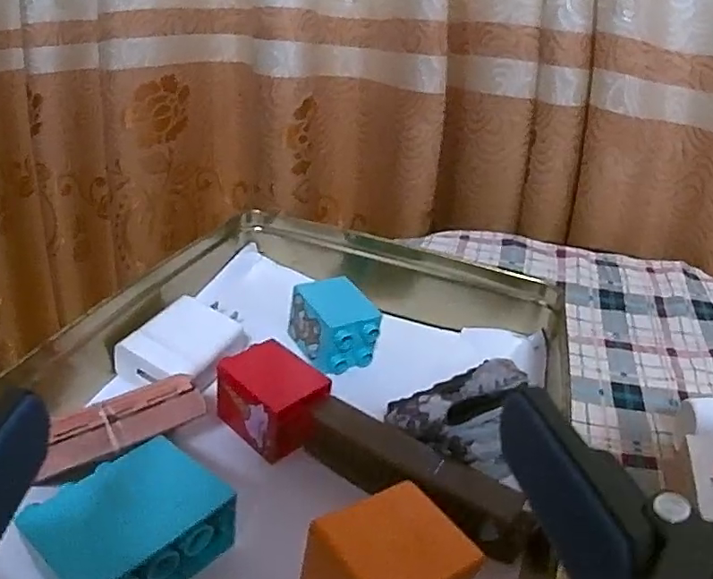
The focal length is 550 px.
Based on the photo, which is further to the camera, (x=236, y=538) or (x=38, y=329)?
(x=38, y=329)

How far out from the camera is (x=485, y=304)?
31.3 cm

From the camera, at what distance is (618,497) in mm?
75

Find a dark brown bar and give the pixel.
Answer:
(424, 472)

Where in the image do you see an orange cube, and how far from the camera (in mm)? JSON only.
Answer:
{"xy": [387, 574], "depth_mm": 139}

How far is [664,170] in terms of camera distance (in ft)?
1.433

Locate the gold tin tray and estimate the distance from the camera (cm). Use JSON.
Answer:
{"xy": [469, 274], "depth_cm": 31.0}

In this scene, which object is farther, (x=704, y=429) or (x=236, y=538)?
(x=704, y=429)

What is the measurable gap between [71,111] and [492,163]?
50.5cm

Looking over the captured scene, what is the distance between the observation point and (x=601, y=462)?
83mm

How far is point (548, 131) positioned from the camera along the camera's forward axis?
45.9 cm

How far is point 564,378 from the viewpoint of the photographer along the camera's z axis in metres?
0.225

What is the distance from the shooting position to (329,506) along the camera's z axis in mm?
204

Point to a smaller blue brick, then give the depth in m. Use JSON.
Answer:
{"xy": [335, 321], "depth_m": 0.263}

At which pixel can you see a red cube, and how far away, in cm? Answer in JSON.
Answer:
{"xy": [269, 407], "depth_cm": 20.6}

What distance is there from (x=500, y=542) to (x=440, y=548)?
0.161 ft

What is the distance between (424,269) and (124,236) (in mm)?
436

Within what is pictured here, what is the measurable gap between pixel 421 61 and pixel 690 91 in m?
0.253

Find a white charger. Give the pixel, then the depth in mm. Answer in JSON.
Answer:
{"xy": [176, 350], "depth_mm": 236}

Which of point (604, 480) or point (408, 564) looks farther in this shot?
point (408, 564)

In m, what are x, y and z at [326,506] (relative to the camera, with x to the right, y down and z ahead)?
(-0.010, 0.085, 0.204)

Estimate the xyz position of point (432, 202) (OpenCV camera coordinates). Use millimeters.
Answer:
(74, -82, 522)

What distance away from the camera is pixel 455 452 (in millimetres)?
209
